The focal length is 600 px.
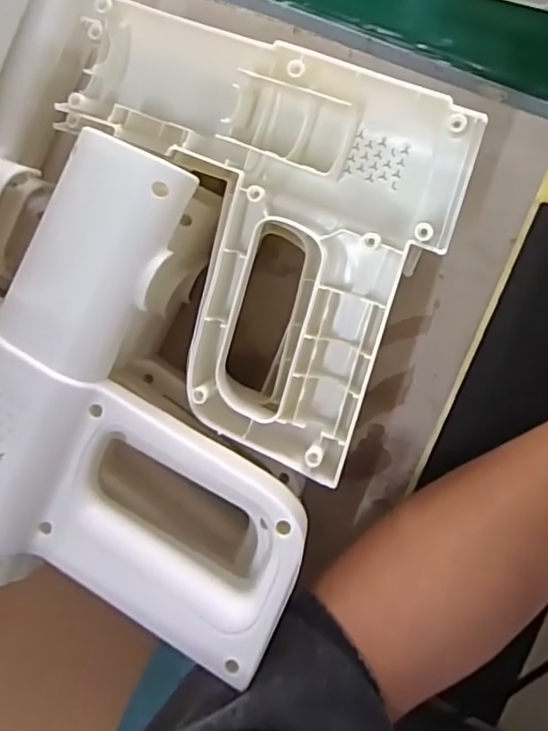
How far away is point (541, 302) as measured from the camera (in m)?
0.313

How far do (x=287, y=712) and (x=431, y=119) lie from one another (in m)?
0.261

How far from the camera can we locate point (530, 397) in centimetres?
31.1

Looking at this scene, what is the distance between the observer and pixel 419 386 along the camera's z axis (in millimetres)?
353

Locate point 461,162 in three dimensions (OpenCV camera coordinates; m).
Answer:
(0.087, -0.095, 0.261)

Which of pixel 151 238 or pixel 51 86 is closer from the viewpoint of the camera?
pixel 151 238

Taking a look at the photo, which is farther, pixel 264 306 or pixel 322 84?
pixel 264 306

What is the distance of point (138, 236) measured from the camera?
0.269m

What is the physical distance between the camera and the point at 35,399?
27.7 centimetres

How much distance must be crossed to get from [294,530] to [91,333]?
12.7 cm

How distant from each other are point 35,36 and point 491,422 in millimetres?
313

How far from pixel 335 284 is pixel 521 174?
0.137 m

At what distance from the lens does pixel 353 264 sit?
0.279 meters

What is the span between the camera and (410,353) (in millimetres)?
350

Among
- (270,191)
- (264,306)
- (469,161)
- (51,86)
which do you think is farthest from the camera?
(264,306)

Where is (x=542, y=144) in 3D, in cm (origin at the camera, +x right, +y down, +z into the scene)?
(15.2, -12.6, 31.3)

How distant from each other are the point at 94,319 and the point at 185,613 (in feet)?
0.449

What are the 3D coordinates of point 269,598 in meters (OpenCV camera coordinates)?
(-0.001, 0.097, 0.276)

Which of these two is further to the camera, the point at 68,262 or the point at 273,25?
the point at 273,25

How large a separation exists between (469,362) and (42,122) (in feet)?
0.909

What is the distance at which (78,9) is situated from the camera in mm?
300

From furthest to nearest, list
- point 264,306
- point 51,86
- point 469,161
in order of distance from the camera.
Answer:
point 264,306 → point 51,86 → point 469,161

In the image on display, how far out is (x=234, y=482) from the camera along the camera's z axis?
28.6cm
